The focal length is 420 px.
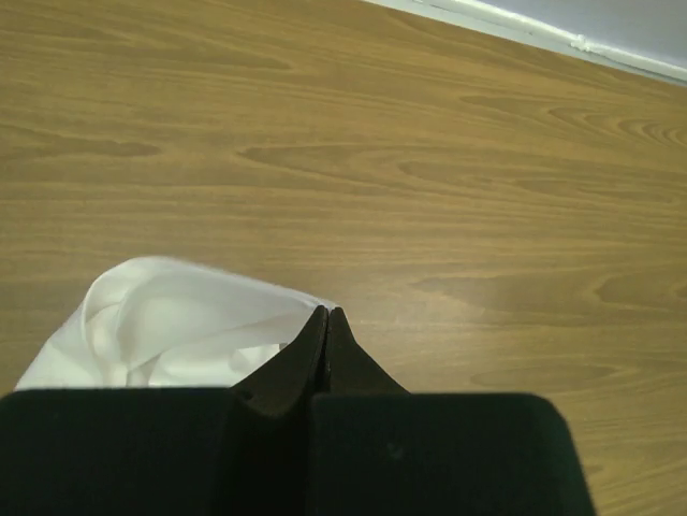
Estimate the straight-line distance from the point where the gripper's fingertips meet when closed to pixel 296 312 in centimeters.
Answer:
13.8

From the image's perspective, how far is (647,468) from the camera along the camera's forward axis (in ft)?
1.22

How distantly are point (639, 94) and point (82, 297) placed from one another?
0.55m

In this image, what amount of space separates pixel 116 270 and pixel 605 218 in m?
0.42

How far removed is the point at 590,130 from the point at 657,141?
95mm

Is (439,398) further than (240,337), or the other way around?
(240,337)

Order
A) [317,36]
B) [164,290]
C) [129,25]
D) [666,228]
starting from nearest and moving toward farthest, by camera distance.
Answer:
[164,290] → [129,25] → [317,36] → [666,228]

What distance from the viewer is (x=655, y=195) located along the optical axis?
0.43 metres

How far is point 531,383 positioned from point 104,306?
1.047 ft

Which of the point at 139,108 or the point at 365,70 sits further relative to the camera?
the point at 365,70

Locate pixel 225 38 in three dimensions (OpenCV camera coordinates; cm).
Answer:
(-8.6, -16.1, 29.9)

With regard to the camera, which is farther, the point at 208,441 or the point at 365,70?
the point at 365,70

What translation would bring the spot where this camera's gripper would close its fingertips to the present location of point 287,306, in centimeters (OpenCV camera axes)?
(-3.3, 1.0, 13.3)

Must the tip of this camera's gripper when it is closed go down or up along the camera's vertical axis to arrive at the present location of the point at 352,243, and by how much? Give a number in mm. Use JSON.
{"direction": "up", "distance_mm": 33}

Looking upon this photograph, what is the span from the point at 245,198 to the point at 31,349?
0.15 meters

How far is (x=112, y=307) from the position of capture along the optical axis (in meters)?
0.24

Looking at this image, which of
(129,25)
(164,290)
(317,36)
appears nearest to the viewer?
(164,290)

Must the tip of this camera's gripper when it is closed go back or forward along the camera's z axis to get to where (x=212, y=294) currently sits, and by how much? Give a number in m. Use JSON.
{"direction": "forward", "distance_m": 0.115}

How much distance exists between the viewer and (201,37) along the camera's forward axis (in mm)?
293

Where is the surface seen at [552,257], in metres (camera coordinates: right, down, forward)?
(0.182, -0.005, 0.370)

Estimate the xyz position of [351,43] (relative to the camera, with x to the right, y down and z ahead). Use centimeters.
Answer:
(0.4, -17.5, 33.3)

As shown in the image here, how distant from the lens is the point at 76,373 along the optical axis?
0.760ft

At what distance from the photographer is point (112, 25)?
275mm

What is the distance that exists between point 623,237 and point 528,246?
0.387ft

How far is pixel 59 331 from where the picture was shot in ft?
0.78

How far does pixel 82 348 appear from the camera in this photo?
0.23 m

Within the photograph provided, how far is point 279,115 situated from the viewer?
30.4 cm
